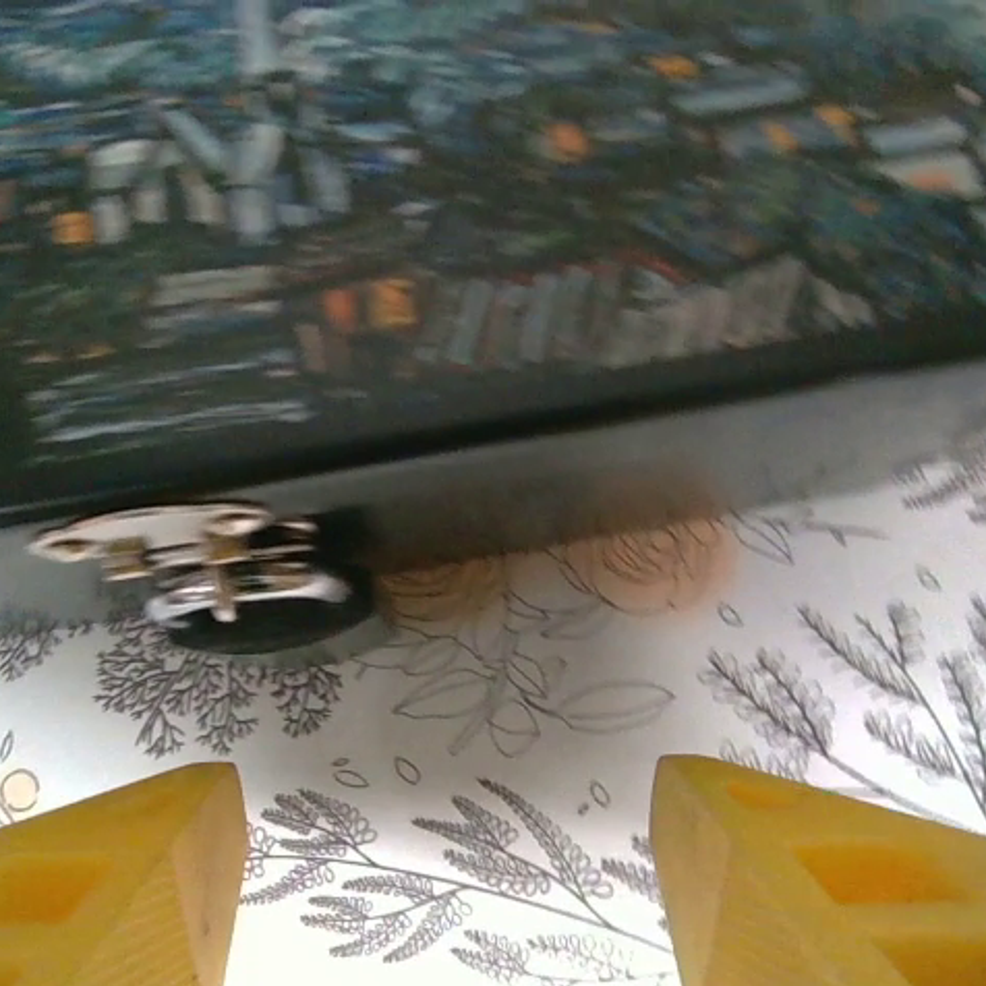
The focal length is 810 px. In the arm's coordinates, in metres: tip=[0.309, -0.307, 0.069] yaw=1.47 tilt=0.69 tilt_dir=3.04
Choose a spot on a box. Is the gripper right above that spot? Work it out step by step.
Box: pixel (425, 228)
Where the gripper would land: (446, 757)
Offset right in the image ≈ -0.001 m
Offset up in the image ≈ 0.053 m
Image right, in the arm's axes = (cos(yaw), sin(yaw)) = (cos(1.47), sin(1.47)) = (0.101, 0.995)
Image up, in the arm's axes = (-sin(yaw), cos(yaw)) = (-0.995, 0.101)
Move = offset right · image right + offset up · image up = -0.001 · (0.101, 0.995) + 0.053 · (-0.995, 0.101) = (-0.053, 0.004) m
Goal = tip + move = (0.309, -0.307) + (-0.053, 0.004) = (0.256, -0.303) m
Length of the move = √((-0.053)² + 0.004²) = 0.053 m
Lined up (within 0.02 m)? 0.053 ≥ 0.02, so no
